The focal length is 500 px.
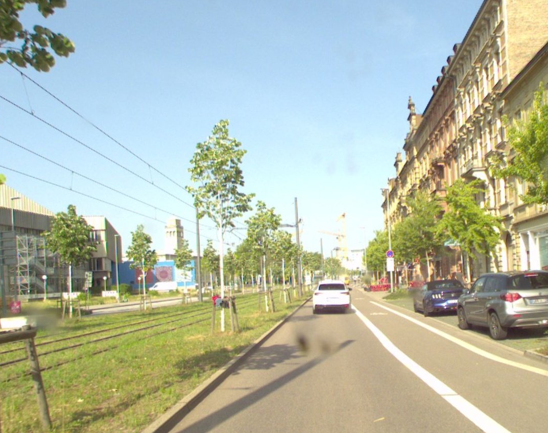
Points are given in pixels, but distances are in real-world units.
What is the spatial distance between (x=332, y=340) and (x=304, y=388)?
540 cm

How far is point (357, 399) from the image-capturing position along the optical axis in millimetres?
6058

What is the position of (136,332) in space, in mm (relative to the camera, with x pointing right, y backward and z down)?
(-4538, -16606, 3866)

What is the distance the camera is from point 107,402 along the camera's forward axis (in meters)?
6.38

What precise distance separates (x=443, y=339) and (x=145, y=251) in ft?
90.0

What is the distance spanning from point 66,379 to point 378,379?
17.1ft

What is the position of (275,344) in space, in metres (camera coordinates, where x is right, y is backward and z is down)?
(0.05, -11.58, 3.03)

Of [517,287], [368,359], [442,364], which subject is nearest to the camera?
[442,364]

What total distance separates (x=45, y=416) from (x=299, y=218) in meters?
44.4

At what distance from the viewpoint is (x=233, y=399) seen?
20.9 ft

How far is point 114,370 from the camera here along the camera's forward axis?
9198 millimetres

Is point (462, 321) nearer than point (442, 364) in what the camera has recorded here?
No

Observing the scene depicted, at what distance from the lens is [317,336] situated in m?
13.0

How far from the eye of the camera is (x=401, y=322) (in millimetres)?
15987

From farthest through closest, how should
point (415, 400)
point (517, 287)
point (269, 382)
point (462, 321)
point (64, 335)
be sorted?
point (64, 335), point (462, 321), point (517, 287), point (269, 382), point (415, 400)

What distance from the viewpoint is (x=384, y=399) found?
19.9 ft

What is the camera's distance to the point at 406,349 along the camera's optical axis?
10349 mm

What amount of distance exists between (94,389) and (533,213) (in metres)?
25.3

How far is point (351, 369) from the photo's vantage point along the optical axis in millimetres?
8124

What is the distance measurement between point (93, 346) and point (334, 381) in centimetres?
831

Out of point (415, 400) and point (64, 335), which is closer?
point (415, 400)

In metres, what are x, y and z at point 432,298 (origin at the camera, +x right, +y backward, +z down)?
(6.08, -18.18, 3.11)

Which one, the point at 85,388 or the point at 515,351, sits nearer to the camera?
the point at 85,388
